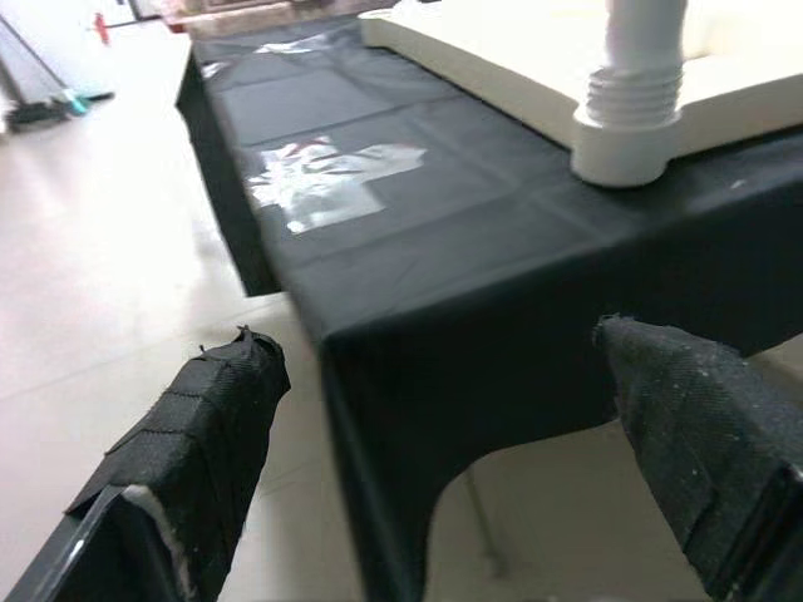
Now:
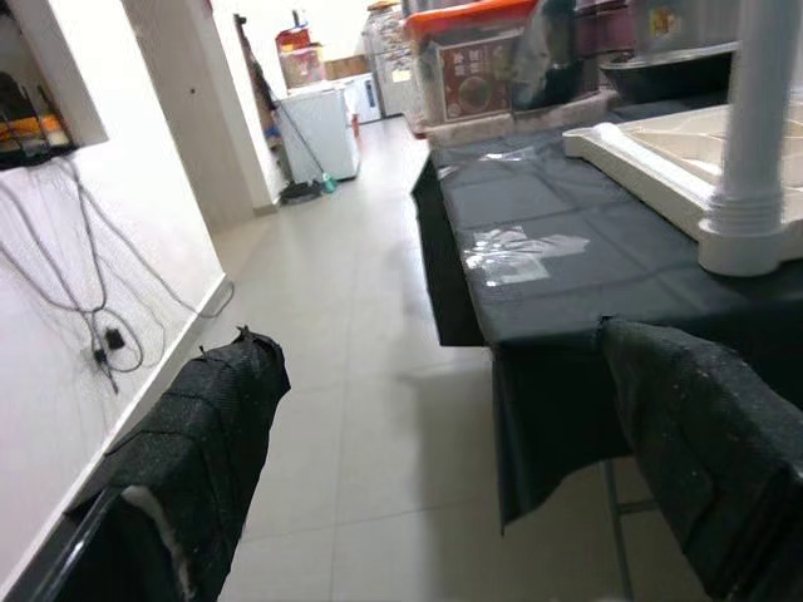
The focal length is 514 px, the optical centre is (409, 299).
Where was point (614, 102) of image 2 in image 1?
out of view
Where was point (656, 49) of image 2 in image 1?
out of view
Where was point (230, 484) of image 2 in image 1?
on the gripper
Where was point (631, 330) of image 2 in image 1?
on the gripper
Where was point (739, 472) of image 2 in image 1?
on the gripper
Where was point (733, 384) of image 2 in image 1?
on the gripper
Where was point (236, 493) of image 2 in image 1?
on the gripper
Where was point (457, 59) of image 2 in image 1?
out of view
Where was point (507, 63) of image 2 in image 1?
out of view
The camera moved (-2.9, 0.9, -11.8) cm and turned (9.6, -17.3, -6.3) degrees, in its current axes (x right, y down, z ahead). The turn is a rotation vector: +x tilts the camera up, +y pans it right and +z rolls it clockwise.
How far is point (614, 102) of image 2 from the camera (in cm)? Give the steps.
Same point in image 1: out of view, so can't triangulate
Estimated depth ≈ 125.6 cm
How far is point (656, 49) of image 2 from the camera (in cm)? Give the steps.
Same point in image 1: out of view, so can't triangulate
Estimated depth ≈ 112.8 cm
